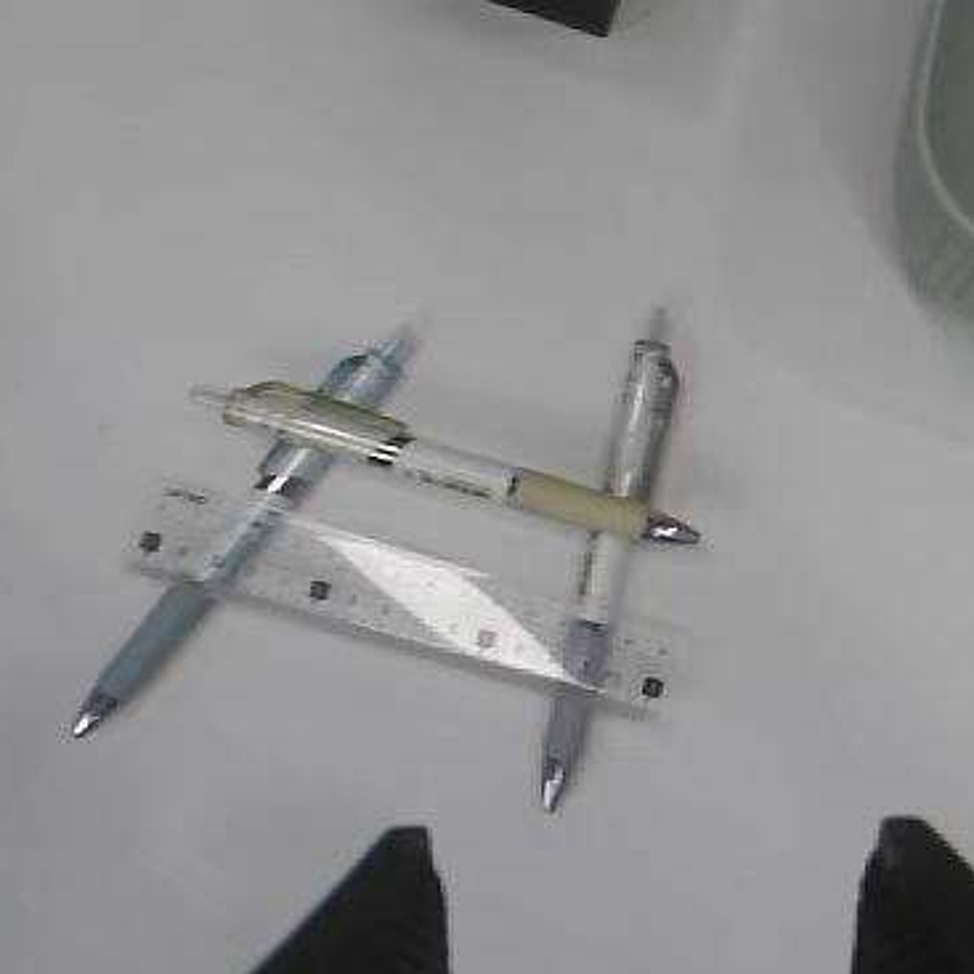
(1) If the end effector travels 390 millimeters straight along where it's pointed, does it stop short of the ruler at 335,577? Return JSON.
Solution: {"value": false}
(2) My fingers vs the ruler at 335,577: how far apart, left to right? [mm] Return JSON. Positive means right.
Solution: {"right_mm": -86}
